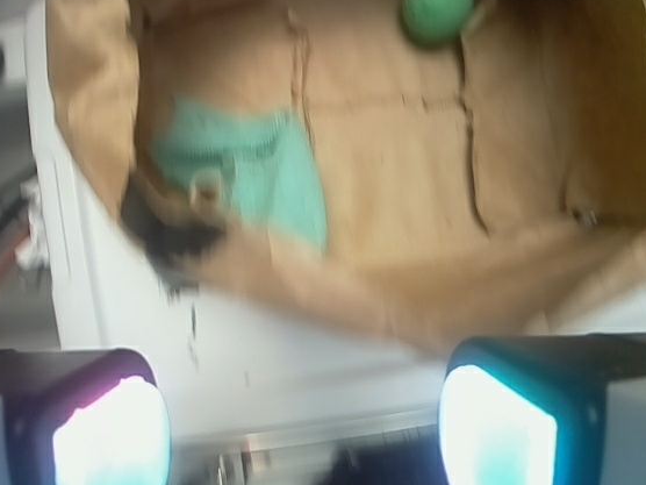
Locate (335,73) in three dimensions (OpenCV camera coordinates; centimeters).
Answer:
(0.9, -11.1, 25.2)

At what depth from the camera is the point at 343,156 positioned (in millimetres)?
254

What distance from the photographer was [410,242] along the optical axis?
251 millimetres

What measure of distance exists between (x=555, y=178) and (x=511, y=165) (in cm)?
2.7

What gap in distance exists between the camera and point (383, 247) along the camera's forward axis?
0.251m

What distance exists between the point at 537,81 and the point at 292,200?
0.175m

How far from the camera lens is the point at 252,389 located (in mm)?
247

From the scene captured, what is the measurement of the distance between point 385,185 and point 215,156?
0.112 m

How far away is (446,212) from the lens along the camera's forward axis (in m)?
0.252

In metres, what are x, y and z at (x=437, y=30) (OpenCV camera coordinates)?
(0.073, -0.134, 0.242)

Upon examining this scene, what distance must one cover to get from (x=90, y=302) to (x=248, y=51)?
0.202m

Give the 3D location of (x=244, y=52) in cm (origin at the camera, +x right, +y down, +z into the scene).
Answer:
(-5.0, -12.3, 24.2)

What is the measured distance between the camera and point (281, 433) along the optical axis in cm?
24.5

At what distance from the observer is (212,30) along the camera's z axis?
23.5 cm

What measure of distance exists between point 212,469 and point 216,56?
0.885ft

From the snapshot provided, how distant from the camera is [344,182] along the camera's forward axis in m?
0.253

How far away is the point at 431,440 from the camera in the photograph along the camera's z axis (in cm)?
24.6

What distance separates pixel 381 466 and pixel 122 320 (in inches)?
7.73
